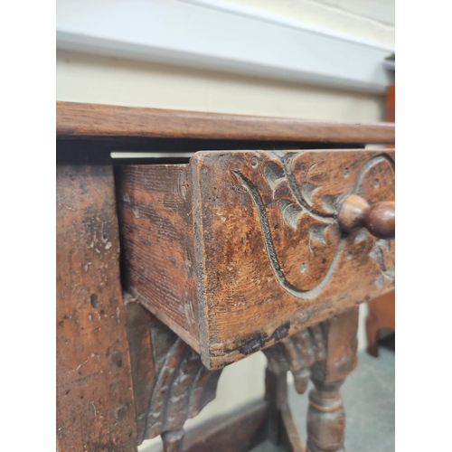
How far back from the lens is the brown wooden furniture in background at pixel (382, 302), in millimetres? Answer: 1385 millimetres
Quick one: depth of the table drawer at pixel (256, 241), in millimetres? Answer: 494 millimetres
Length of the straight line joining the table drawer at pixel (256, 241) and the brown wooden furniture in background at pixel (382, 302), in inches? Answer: 39.0 inches
